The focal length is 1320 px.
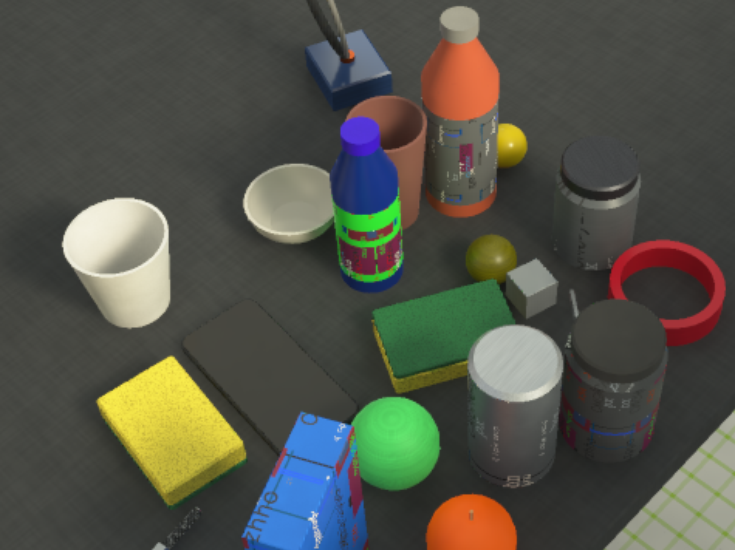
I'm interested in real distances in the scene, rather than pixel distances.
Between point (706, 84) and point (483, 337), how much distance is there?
0.466 meters

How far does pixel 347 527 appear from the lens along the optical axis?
881mm

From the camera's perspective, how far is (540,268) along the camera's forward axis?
42.50 inches

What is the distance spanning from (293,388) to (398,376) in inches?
3.38

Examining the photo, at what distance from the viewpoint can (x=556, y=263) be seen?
1.121 m

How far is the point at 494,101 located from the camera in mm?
1075

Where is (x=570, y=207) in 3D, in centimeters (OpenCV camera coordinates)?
(16.4, -5.4, 106.1)

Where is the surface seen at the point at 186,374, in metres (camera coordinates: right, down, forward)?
(-0.142, 0.078, 1.036)

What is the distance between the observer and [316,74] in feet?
4.166

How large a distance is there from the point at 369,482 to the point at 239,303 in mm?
216

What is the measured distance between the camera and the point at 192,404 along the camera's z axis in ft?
3.337

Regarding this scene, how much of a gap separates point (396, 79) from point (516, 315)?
1.019 feet

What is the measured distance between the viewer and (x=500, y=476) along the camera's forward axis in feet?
3.183

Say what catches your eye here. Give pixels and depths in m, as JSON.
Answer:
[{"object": "ball", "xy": [491, 258], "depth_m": 1.078}, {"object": "sponge", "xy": [437, 332], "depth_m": 1.048}, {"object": "box", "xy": [308, 535], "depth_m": 0.792}]

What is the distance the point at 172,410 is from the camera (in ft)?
3.329
